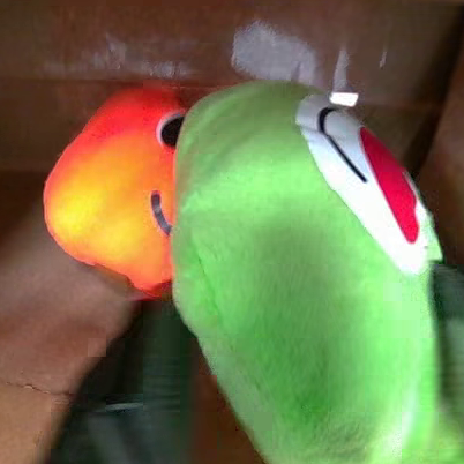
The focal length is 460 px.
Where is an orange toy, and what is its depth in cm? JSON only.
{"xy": [109, 193], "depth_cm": 16.5}
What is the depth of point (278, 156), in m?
0.100
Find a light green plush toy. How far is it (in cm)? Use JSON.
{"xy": [306, 251], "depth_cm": 8.9}
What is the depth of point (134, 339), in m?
0.085
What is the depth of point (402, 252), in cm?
9.6
